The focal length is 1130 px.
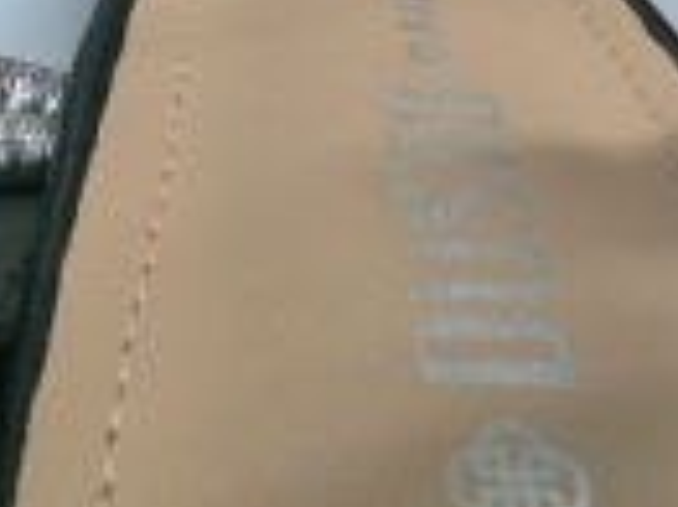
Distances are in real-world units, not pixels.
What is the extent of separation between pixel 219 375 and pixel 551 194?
1.19 inches

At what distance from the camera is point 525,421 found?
7.1 centimetres

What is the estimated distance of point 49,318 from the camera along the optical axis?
7.6 centimetres

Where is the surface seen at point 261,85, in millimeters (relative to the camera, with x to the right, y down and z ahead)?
(-7, -14, 95)

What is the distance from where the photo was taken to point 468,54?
0.10 meters

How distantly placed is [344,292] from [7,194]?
0.105 feet

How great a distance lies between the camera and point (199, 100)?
0.307 ft

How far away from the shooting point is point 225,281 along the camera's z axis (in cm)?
7.9

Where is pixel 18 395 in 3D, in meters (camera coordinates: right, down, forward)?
(-0.020, 0.009, 0.072)

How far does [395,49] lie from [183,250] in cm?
3.0

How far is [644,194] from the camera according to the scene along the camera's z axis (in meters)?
0.09

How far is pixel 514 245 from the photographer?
8.2 centimetres

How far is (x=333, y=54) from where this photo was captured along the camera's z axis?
0.10 m

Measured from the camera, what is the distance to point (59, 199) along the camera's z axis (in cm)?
8.5

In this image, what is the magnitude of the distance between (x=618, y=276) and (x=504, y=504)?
2.2cm

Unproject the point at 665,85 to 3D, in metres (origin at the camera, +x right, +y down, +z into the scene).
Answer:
(0.028, -0.015, 0.097)

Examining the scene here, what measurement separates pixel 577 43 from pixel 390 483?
0.05m
